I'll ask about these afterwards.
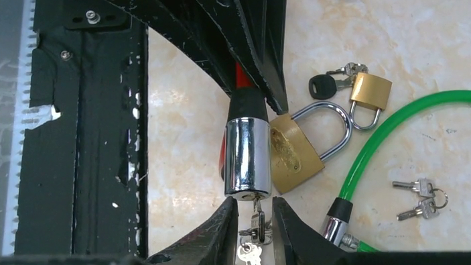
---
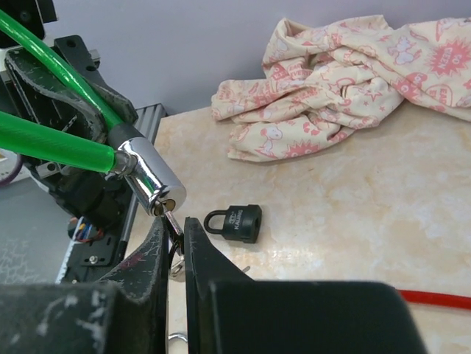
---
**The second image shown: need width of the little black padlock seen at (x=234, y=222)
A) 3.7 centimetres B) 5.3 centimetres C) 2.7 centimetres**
B) 5.3 centimetres

